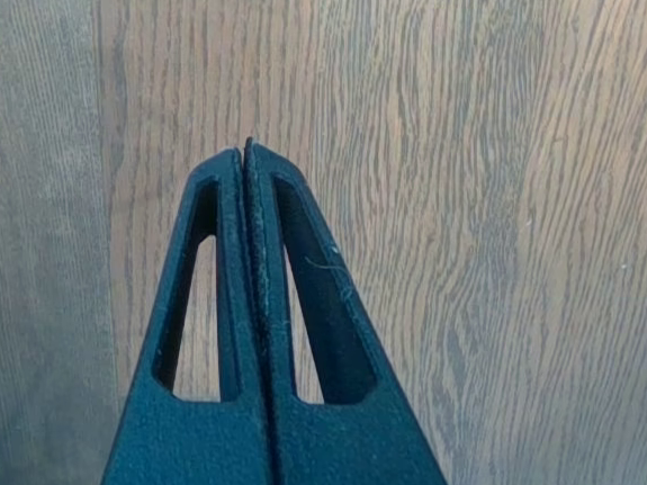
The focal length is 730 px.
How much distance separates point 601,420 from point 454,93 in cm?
26.9

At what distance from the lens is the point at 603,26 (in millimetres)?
434

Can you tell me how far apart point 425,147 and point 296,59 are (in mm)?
96

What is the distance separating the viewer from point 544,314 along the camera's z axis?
51.3 cm

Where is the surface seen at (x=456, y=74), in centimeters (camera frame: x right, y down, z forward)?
(7.3, -9.7, 43.3)

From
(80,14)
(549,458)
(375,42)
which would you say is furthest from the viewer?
(549,458)

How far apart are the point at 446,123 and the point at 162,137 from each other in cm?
16.8

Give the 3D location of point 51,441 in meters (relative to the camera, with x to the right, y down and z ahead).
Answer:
(-0.197, 0.145, 0.501)

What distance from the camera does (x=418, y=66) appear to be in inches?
16.82

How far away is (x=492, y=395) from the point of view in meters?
0.536

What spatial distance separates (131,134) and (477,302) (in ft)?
0.822

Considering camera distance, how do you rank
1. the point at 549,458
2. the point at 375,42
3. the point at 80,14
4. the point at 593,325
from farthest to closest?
the point at 549,458, the point at 593,325, the point at 375,42, the point at 80,14

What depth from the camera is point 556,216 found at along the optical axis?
48.3cm

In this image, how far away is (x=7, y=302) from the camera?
45.0 centimetres

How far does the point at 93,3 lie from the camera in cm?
38.2

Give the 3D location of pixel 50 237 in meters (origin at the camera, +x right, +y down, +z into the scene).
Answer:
(-0.175, -0.002, 0.436)

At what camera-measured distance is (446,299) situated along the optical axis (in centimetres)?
49.7

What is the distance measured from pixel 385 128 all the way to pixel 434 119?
2.9 centimetres

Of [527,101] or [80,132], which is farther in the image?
[527,101]

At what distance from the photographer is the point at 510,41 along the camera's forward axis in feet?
1.408

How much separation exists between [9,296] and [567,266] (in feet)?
1.189

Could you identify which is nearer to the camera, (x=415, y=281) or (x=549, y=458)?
(x=415, y=281)

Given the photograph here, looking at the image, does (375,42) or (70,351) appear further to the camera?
(70,351)
